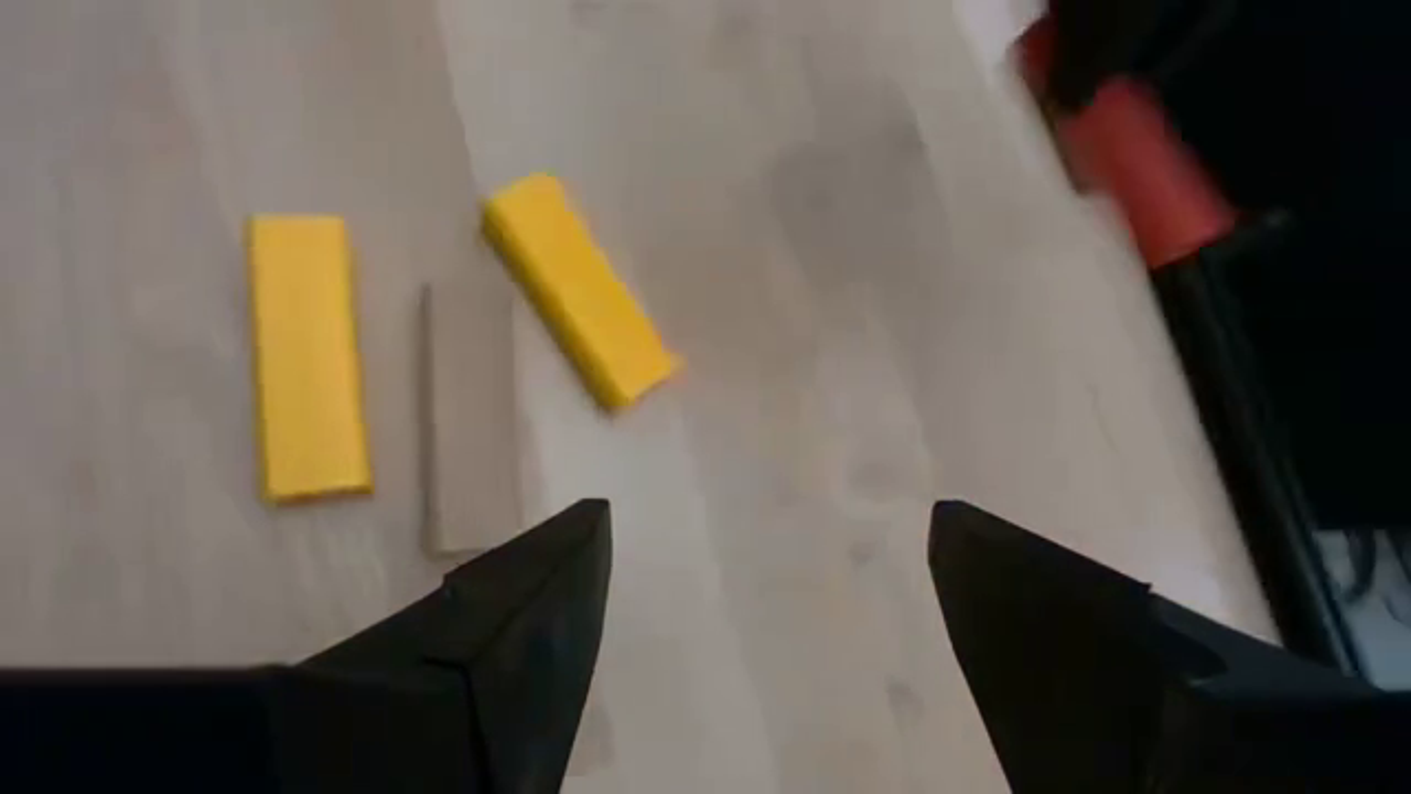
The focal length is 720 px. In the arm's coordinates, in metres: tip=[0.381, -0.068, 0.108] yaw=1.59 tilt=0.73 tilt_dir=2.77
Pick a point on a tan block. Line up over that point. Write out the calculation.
Tan block: at (464, 422)
Spot straight below the gripper: (621, 574)
Gap right in the image ≈ -0.048 m
Gap up in the image ≈ 0.039 m
Image right, in the arm's axes = (cos(yaw), sin(yaw)) = (cos(1.59), sin(1.59)) = (-0.019, 1.000)
Image up, in the arm's axes = (-sin(yaw), cos(yaw)) = (-1.000, -0.019)
Move = gap right × image right + gap up × image up = -0.048 × (-0.019, 1.000) + 0.039 × (-1.000, -0.019) = (-0.038, -0.049) m
Goal = tip + move = (0.381, -0.068) + (-0.038, -0.049) = (0.343, -0.117) m
Distance to move = √((-0.038)² + (-0.049)²) = 0.062 m
Lined up to begin with (within 0.02 m)? 0.062 ≥ 0.02, so no
